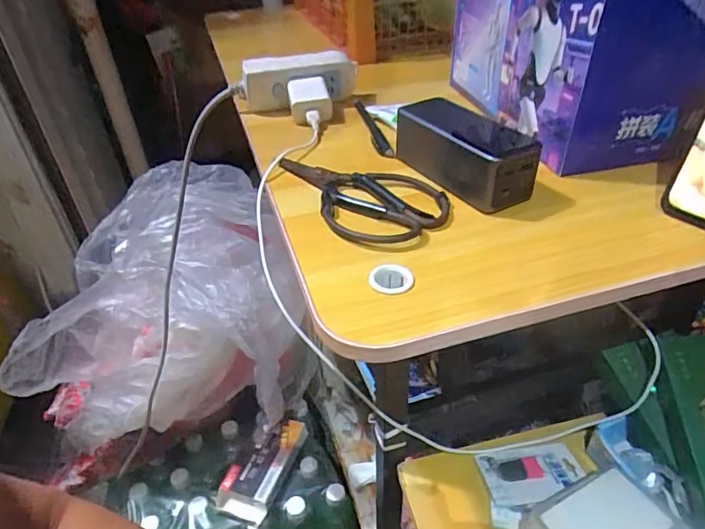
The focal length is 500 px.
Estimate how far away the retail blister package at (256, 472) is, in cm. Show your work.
Opposite edges: (290, 419), (238, 520)
Actual span across the view: about 18.9 cm
Span in the image = sqrt((290 - 238)^2 + (520 - 419)^2) = 114 px
Distance from the camera = focal length * actual span / span in the image = 500 * 18.9 / 114 = 82.9 cm
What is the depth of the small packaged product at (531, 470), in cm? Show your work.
Opposite edges: (486, 485), (581, 468)
Actual span across the view: about 9.7 cm
Span in the image = sqrt((581 - 486)^2 + (485 - 468)^2) = 97 px
Distance from the camera = focal length * actual span / span in the image = 500 * 9.7 / 97 = 50.0 cm
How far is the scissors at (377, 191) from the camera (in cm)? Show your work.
Opposite edges: (285, 170), (445, 192)
Actual span across the view: about 13.6 cm
Span in the image = sqrt((445 - 285)^2 + (192 - 170)^2) = 162 px
Distance from the camera = focal length * actual span / span in the image = 500 * 13.6 / 162 = 42.0 cm
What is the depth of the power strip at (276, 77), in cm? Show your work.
Opposite edges: (242, 86), (357, 73)
Actual span across the view: about 13.6 cm
Span in the image = sqrt((357 - 242)^2 + (86 - 73)^2) = 116 px
Distance from the camera = focal length * actual span / span in the image = 500 * 13.6 / 116 = 58.6 cm
